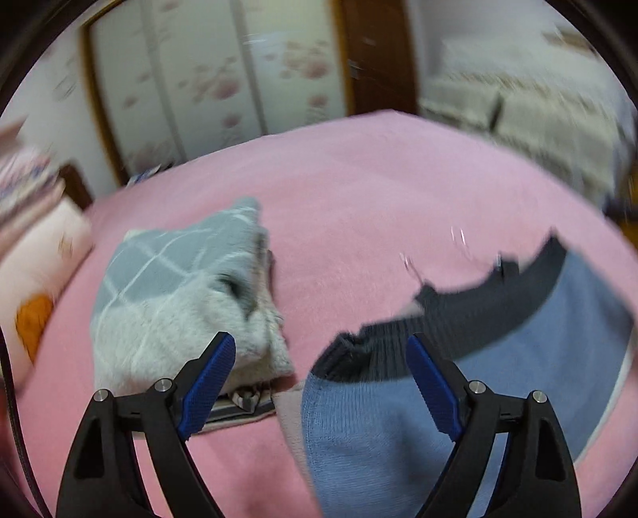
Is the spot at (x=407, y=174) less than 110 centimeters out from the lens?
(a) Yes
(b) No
(a)
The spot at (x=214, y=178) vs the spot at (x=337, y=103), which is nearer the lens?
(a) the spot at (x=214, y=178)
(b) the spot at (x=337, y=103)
(a)
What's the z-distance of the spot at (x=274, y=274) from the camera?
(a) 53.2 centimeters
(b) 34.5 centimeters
(b)
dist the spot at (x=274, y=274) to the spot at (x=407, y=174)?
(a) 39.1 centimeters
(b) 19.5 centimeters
(a)
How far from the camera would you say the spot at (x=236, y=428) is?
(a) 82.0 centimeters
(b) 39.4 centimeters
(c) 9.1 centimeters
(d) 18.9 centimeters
(d)
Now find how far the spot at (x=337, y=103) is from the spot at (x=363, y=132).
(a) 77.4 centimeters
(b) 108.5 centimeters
(b)
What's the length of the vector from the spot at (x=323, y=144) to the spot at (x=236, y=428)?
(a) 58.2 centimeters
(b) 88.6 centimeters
(b)
